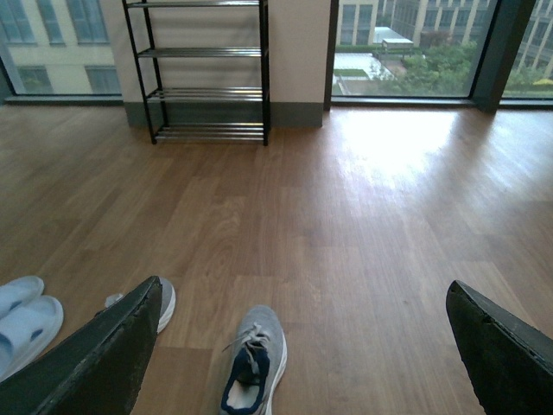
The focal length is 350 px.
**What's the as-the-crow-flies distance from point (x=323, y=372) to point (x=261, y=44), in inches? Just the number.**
48.7

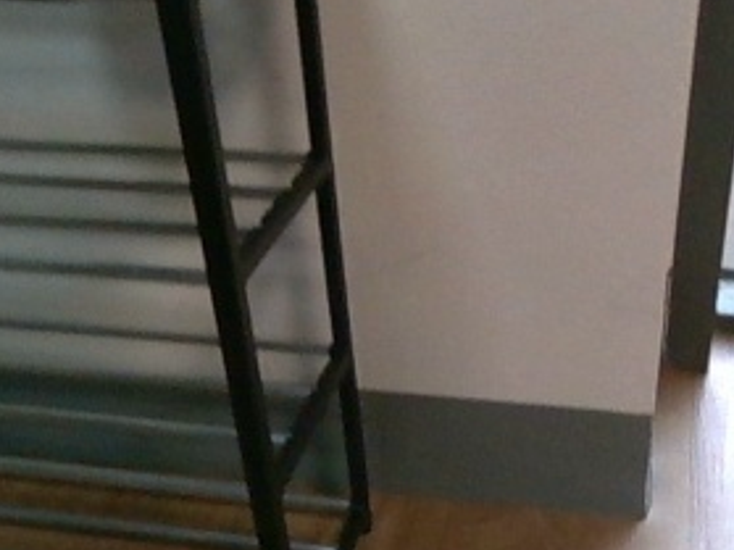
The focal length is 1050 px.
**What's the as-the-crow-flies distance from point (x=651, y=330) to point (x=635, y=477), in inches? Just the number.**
5.7

